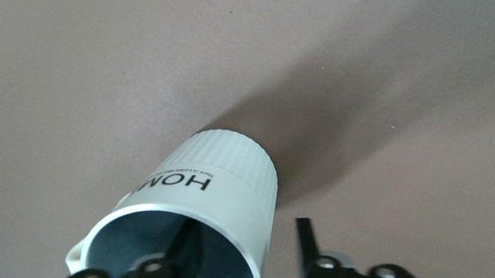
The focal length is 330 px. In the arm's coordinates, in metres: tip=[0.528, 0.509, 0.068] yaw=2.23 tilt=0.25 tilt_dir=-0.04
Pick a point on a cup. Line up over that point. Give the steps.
Cup: at (217, 182)
Spot straight below the gripper: (268, 173)
Error right in the picture ≈ -0.011 m
Error up in the picture ≈ 0.033 m, ignoring height (the point only appears below the landing spot because of the viewpoint)
Picture right, in the arm's axes = (cos(yaw), sin(yaw)) = (cos(2.23), sin(2.23)) = (-0.612, 0.790)
Picture up, in the arm's axes = (-sin(yaw), cos(yaw)) = (-0.790, -0.612)
Move = error right * picture right + error up * picture up = -0.011 * (-0.612, 0.790) + 0.033 * (-0.790, -0.612) = (-0.019, -0.029) m
Target = tip + move = (0.528, 0.509) + (-0.019, -0.029) = (0.509, 0.480) m
Distance to move = sqrt((-0.019)^2 + (-0.029)^2) = 0.035 m
Lined up before the move (within 0.02 m)? 0.035 >= 0.02, so no
